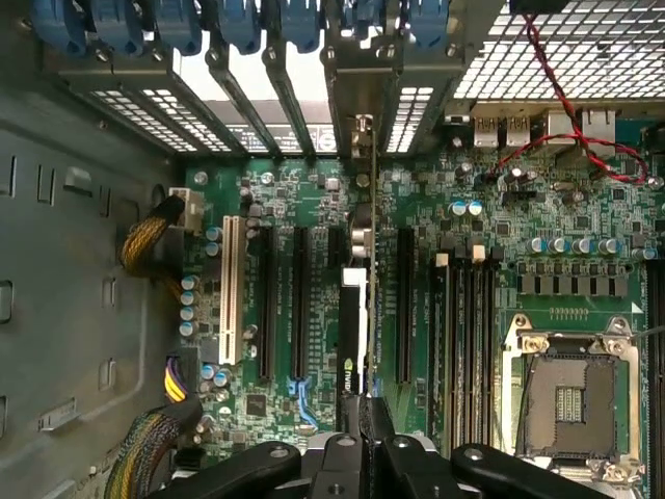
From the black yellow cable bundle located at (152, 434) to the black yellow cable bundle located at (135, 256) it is 78 mm.
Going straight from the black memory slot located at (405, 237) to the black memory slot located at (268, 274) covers 84 mm.
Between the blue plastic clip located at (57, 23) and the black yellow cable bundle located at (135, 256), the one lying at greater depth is the black yellow cable bundle.
